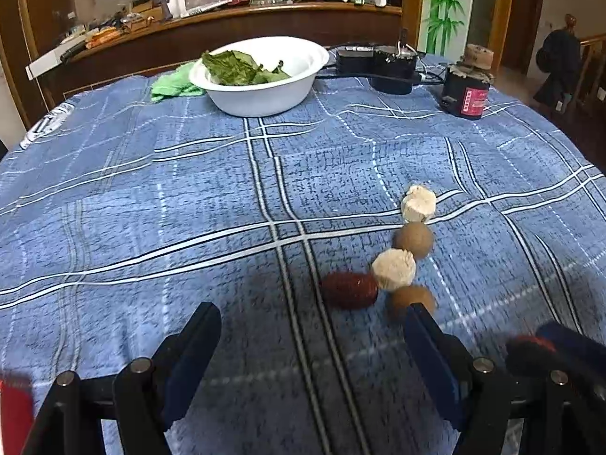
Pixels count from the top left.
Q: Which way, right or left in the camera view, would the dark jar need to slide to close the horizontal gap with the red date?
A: left
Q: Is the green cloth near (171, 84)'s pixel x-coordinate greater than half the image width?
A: no
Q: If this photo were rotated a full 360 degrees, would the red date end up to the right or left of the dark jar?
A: left
